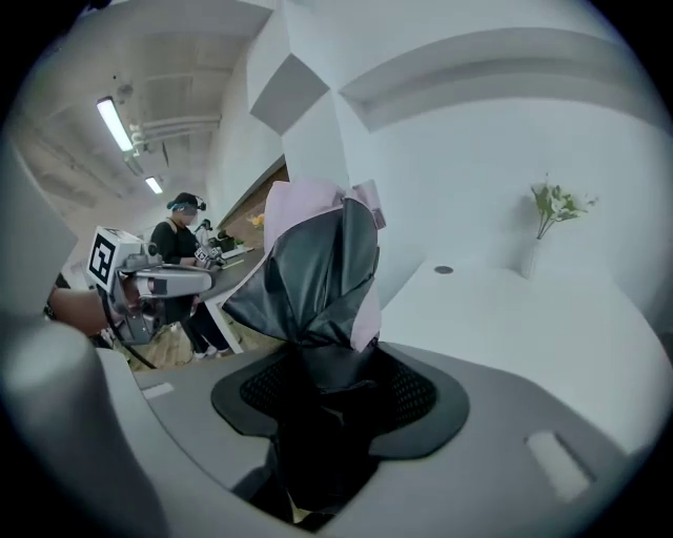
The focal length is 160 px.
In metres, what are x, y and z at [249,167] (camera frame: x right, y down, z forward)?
(-0.783, -0.878, 1.178)

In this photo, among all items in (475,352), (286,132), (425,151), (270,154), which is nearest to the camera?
(475,352)

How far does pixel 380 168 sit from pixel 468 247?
0.470 m

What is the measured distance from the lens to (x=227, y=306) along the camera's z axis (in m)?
0.082

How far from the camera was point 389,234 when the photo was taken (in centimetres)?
69.1

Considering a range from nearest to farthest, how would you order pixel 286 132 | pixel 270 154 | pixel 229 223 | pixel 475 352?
pixel 475 352
pixel 286 132
pixel 270 154
pixel 229 223

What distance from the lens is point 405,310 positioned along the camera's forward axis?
1.176 feet

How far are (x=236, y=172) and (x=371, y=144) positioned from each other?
1634 millimetres

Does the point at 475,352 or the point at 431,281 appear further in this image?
the point at 431,281

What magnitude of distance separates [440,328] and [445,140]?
1.923 ft

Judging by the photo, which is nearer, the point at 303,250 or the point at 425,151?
the point at 303,250

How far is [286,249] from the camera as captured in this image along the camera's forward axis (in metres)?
0.091

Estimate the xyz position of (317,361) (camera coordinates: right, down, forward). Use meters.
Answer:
(-0.012, 0.059, 0.088)

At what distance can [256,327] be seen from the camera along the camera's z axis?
0.083 m

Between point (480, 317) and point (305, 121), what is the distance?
0.907 m

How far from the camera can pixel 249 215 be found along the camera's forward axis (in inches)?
75.63

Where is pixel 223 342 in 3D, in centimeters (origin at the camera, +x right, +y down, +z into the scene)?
(-119.3, 80.1, 135.7)

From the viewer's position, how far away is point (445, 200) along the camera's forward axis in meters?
0.478

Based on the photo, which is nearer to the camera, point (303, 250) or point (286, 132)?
point (303, 250)

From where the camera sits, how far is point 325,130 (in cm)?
49.8

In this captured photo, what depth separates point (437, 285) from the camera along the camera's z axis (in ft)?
1.392

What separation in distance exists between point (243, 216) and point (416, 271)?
245.8 cm

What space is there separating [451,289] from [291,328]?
1.515 feet
